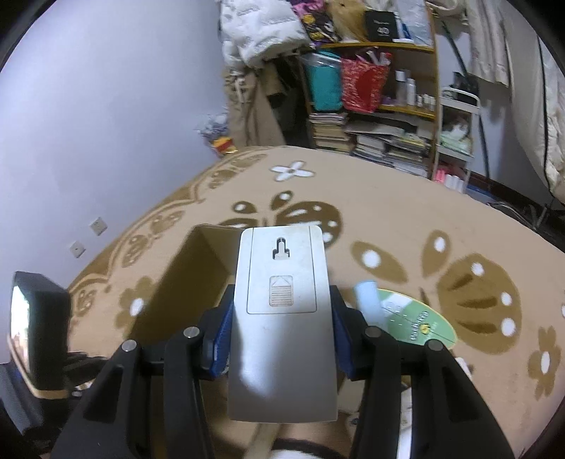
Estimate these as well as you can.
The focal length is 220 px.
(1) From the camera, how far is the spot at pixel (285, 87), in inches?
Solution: 41.4 inches
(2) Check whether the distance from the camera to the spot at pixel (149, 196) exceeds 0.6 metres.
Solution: yes
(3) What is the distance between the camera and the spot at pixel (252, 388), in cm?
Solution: 7.5 centimetres
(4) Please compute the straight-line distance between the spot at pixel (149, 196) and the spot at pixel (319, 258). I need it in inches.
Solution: 51.8 inches
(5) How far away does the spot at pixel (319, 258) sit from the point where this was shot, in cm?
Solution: 11.4 centimetres
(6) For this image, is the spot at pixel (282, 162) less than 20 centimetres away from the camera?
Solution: no
